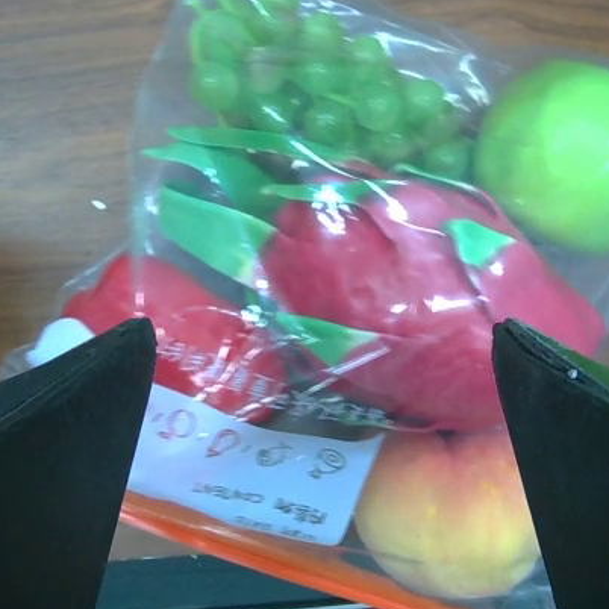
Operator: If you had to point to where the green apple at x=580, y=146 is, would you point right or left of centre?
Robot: right
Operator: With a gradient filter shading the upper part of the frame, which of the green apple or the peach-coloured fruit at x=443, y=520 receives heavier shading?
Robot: the green apple
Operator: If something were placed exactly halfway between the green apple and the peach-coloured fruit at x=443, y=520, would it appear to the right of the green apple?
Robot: no
